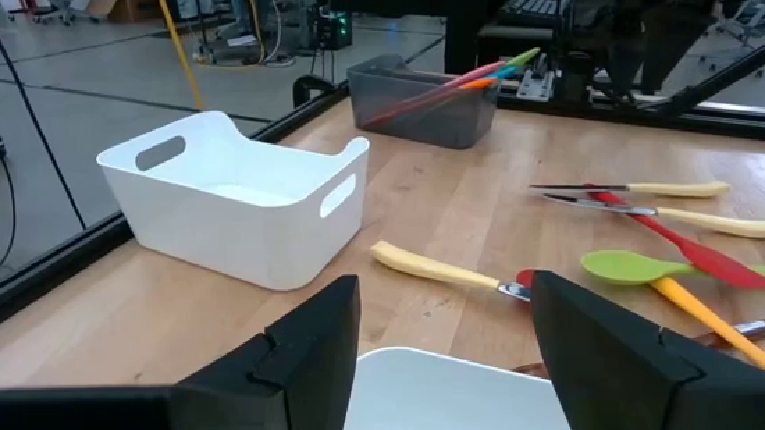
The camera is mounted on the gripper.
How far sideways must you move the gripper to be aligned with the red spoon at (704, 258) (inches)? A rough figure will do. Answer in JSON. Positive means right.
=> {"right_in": 9}
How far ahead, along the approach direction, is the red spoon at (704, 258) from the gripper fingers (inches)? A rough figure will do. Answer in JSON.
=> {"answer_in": 8}
